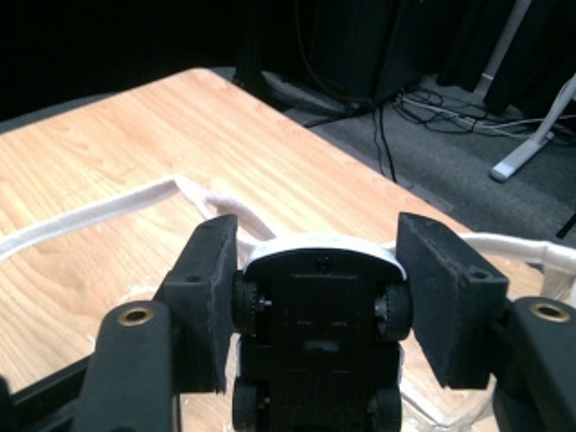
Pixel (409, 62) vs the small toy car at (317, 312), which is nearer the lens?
The small toy car at (317, 312), I think.

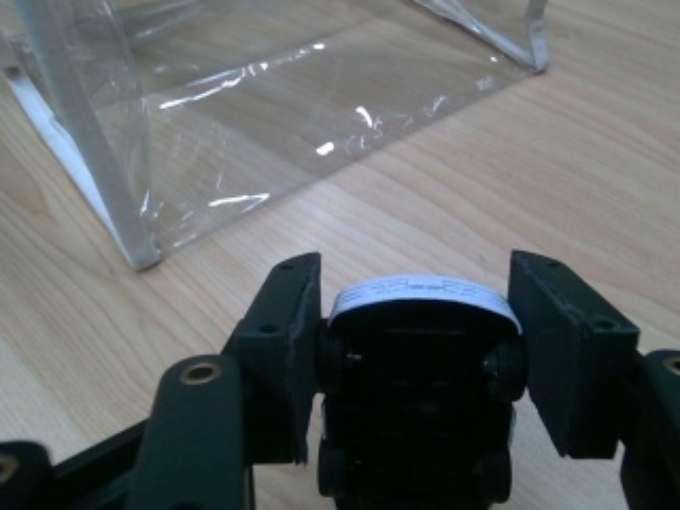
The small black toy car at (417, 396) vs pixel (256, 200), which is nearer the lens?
The small black toy car at (417, 396), I think.

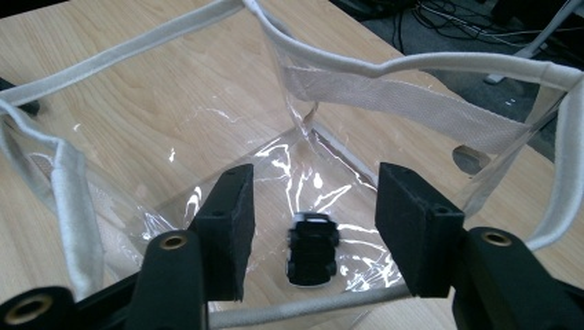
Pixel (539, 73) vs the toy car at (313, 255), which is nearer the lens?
Pixel (539, 73), I think.

